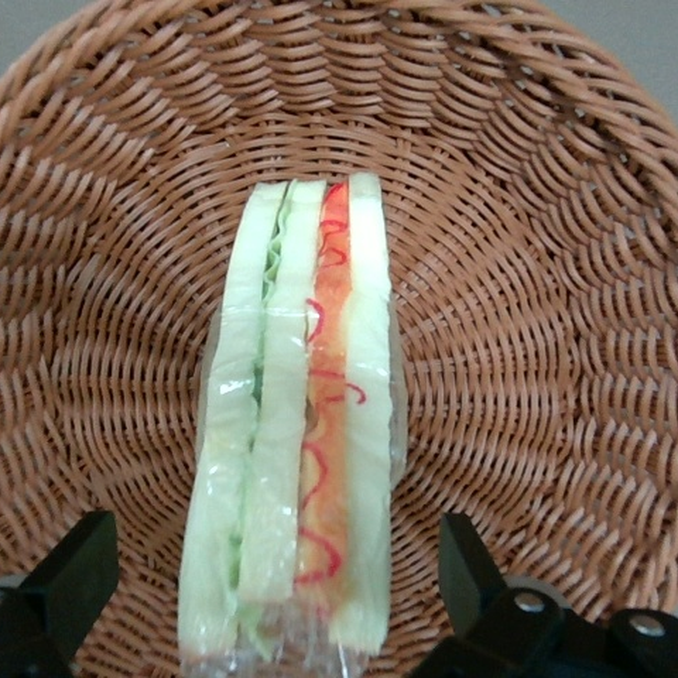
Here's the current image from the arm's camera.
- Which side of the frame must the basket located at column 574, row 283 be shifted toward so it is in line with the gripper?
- left
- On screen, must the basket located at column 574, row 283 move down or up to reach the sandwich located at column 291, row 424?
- down
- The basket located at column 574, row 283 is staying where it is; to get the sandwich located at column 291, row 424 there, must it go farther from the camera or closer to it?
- farther
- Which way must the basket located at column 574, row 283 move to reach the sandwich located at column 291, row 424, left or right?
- left
